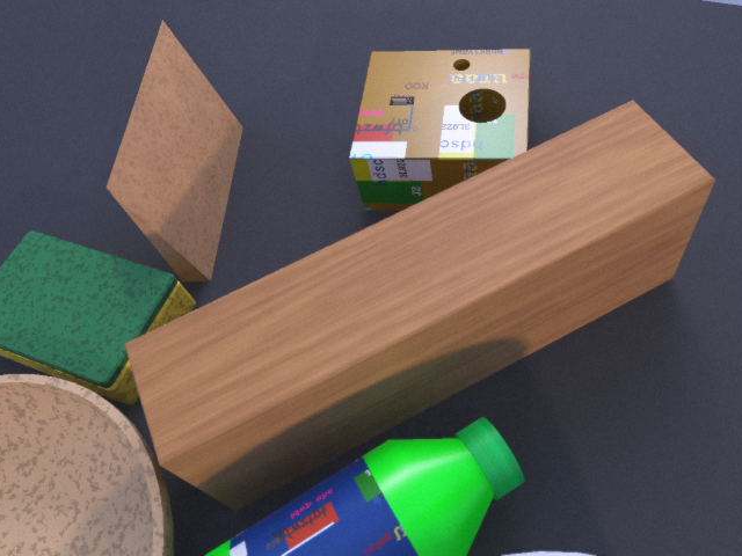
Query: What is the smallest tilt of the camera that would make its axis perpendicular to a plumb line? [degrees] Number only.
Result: 57
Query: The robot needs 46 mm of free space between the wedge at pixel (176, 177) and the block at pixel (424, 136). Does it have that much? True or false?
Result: True
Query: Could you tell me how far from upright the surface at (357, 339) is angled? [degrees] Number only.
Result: 90
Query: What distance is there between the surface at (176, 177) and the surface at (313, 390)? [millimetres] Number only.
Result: 163
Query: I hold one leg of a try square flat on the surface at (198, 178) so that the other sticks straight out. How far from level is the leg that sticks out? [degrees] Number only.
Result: 11
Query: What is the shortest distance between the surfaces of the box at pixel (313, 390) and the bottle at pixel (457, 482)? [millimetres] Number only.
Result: 15
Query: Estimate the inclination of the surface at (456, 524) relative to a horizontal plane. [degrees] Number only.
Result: 53
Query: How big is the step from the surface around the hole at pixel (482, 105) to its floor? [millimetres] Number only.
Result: 21
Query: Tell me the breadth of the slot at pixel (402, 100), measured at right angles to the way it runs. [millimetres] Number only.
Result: 6
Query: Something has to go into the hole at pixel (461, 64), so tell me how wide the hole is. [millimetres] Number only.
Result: 9
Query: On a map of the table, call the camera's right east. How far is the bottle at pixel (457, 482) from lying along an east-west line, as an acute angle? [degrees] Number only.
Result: 29
